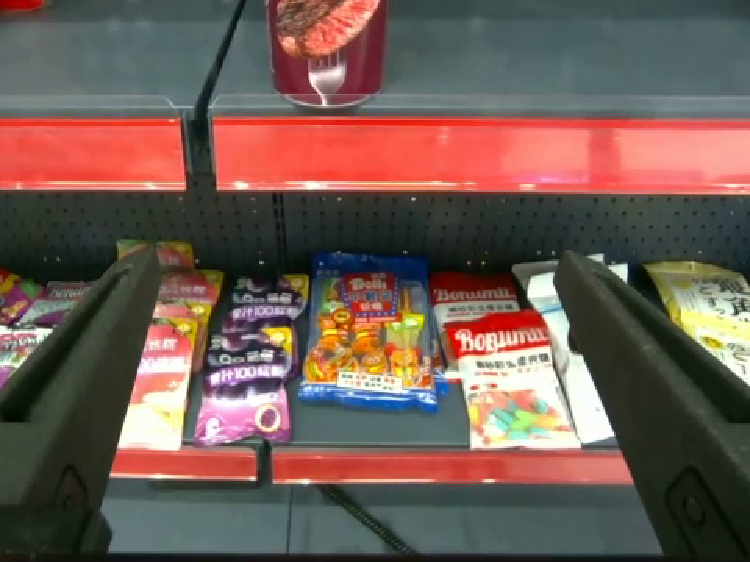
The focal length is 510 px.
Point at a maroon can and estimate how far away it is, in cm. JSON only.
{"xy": [328, 32], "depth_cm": 25.7}
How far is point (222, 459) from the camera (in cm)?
59.2
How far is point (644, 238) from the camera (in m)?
0.765
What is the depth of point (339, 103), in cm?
28.2
